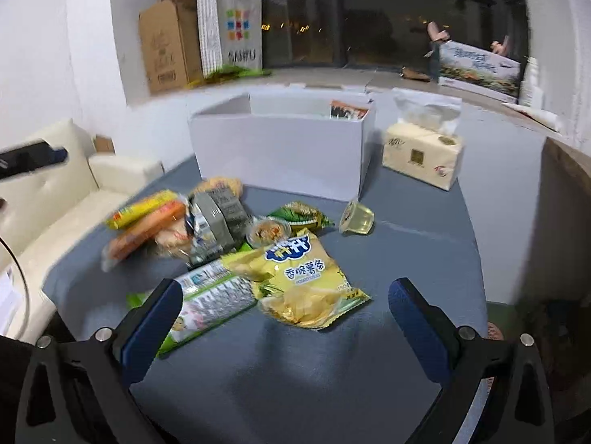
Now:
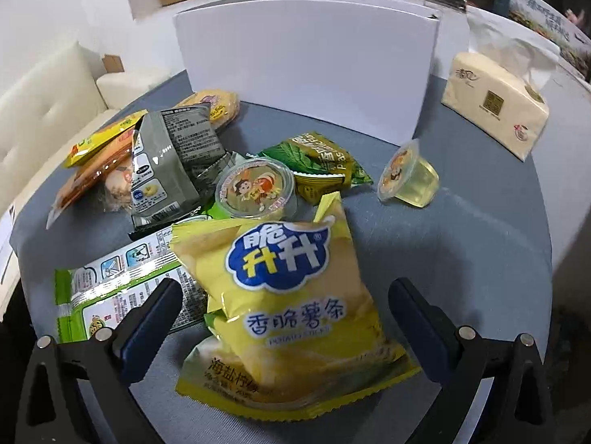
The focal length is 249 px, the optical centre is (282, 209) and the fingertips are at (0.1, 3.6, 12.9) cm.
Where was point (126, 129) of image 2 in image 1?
[163, 204]
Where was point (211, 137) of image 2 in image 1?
[239, 207]
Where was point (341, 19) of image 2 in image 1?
[305, 128]
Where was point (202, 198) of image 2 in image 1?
[236, 243]
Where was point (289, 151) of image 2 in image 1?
[285, 212]
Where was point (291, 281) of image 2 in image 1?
[298, 255]
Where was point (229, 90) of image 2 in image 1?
[232, 176]
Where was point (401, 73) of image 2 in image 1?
[343, 157]
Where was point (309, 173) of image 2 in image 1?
[298, 221]
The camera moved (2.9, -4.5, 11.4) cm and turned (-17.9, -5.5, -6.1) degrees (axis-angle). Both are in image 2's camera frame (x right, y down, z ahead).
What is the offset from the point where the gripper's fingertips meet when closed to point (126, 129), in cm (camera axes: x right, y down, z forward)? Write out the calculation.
Same point in image 1: (163, 204)
Lens distortion: too large to triangulate
Depth by eye: about 22.4 cm
Right of the camera: about -17.2 cm
Down from the camera: about -8.8 cm
From the fingertips = (right, down, depth) - fingertips = (-17.2, -8.8, 22.4) - (0.1, 3.6, 12.9) = (-17.3, -12.4, 9.5) cm
Between the fingers? no
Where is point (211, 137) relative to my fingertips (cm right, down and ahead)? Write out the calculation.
Same point in image 1: (239, 207)
Lens distortion: small
Corrected for the turn = (239, 207) rotated by (17.9, 5.5, 6.1) degrees = (267, 123)
Disparity in x = 267 - 211 = 56 px
Pixels from centre = 267 - 282 = -15 px
Depth = (focal length * move right - pixels from centre * move ahead) / disparity = (249 * 2.9 - (-15) * 11.4) / 56 = (722.1 - (-171)) / 56 = 893.1 / 56 = 15.9 cm
Right of the camera: about -4.8 cm
Down from the camera: about -4.8 cm
From the fingertips = (right, down, depth) - fingertips = (-4.8, -4.8, 15.9) - (0.1, 3.6, 12.9) = (-4.9, -8.4, 3.0) cm
Between the fingers? no
